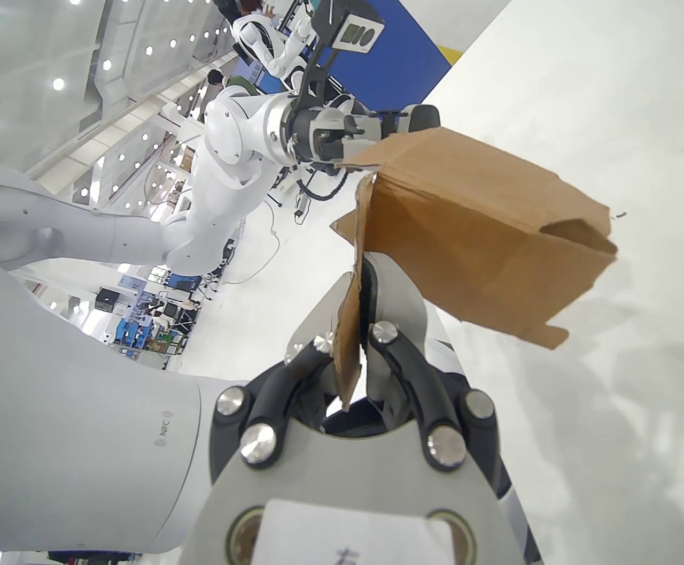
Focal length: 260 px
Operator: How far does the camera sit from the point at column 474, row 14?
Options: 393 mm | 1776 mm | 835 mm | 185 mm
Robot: 1776 mm
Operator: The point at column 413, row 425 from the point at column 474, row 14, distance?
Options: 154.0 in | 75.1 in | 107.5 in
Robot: 107.5 in
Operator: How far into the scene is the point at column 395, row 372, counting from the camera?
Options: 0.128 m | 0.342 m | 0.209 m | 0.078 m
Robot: 0.078 m
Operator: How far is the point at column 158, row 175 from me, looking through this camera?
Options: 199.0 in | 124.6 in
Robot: 199.0 in
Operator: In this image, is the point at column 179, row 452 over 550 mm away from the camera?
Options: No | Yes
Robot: No
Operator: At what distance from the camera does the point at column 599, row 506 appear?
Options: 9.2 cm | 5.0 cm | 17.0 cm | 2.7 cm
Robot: 17.0 cm
